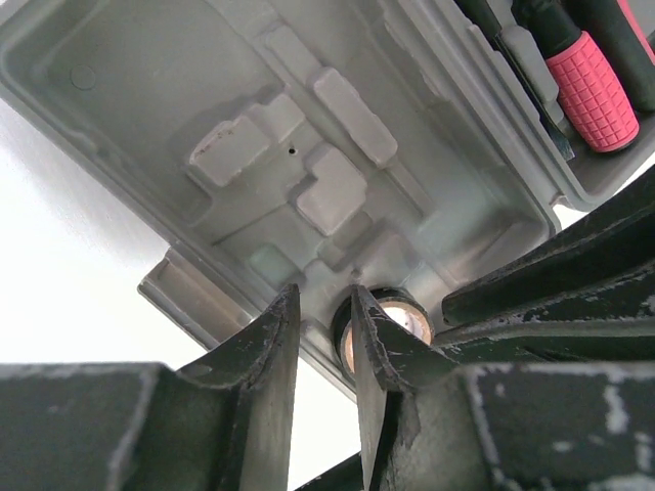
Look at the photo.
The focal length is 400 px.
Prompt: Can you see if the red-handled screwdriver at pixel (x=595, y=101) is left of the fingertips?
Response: Nope

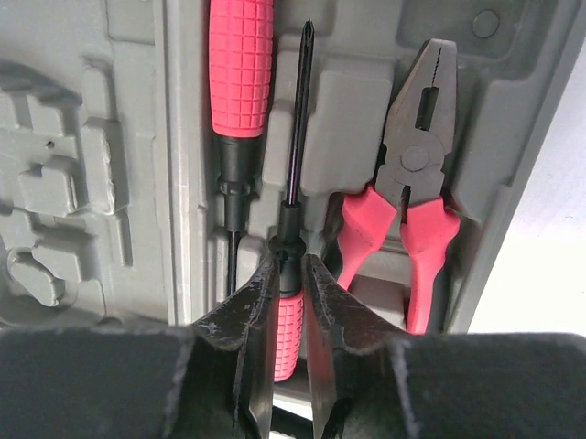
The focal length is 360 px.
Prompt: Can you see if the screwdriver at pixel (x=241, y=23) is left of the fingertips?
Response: Yep

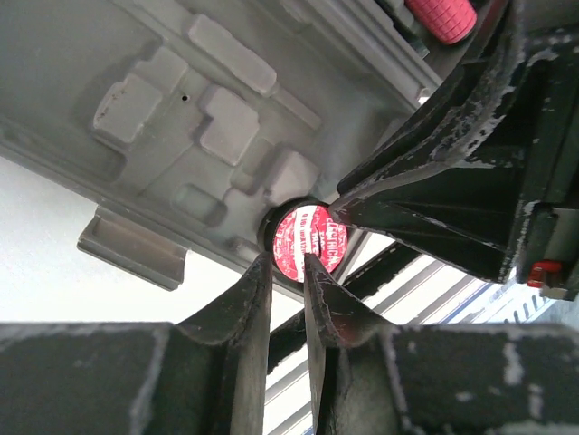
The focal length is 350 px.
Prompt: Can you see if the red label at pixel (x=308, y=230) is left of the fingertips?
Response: Nope

